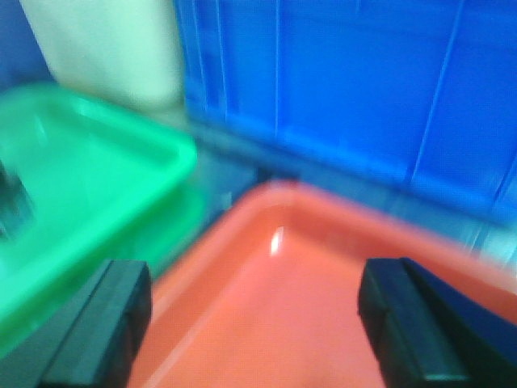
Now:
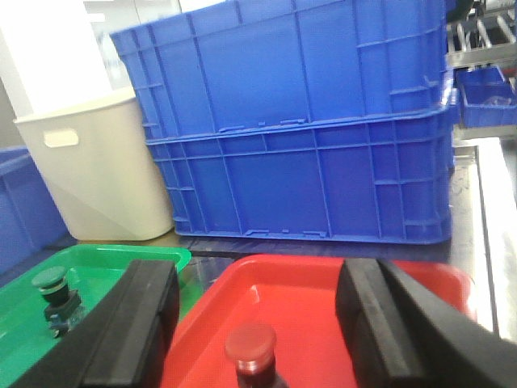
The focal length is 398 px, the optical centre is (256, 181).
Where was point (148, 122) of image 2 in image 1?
out of view
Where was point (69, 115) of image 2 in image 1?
out of view
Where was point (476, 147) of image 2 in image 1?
out of view
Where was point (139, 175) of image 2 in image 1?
[144, 8]
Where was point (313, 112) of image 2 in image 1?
out of view
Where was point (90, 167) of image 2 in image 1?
out of view
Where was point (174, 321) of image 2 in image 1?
on the gripper
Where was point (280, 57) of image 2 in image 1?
out of view
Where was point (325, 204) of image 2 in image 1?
[422, 134]
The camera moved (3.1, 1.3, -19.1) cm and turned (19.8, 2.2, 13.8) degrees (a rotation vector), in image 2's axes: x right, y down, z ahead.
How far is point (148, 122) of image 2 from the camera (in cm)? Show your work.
Same point in image 1: out of view, so can't triangulate
Estimated depth ≈ 59.2 cm
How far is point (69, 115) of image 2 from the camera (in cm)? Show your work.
Same point in image 1: out of view, so can't triangulate
Estimated depth ≈ 59.7 cm
